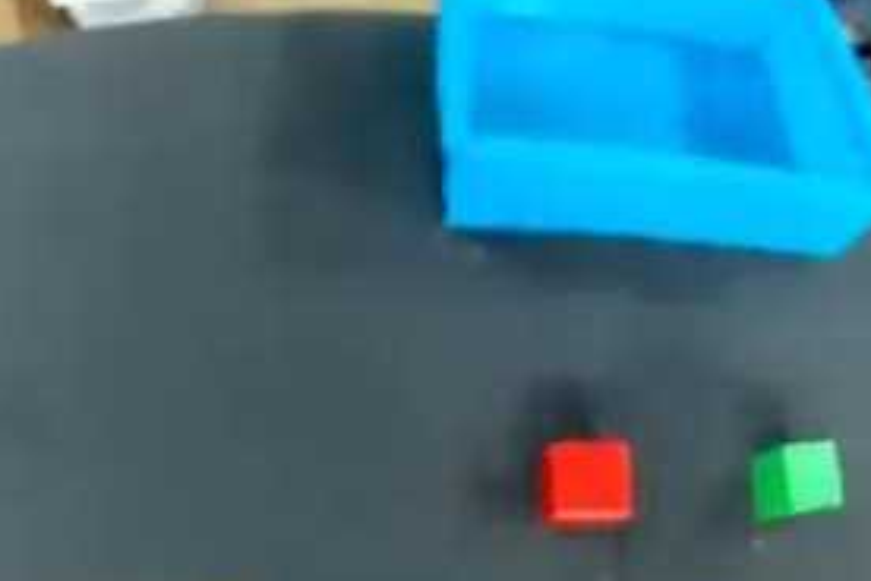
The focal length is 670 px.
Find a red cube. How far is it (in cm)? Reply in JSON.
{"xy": [585, 481], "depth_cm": 25.2}
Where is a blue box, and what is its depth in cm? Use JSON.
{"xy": [661, 127], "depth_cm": 34.5}
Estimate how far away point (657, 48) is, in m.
0.363
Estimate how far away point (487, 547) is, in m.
0.268
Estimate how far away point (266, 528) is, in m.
0.258
